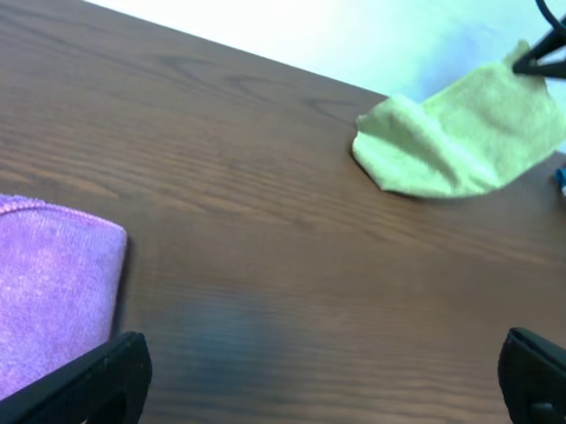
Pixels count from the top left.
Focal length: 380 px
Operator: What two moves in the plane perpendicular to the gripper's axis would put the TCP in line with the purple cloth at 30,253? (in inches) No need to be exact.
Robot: 7 inches to the left, then 2 inches down
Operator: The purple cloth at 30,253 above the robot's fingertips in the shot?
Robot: Yes
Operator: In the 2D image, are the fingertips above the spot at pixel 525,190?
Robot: No
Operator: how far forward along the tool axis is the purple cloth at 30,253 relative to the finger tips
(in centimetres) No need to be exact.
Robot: About 11 centimetres
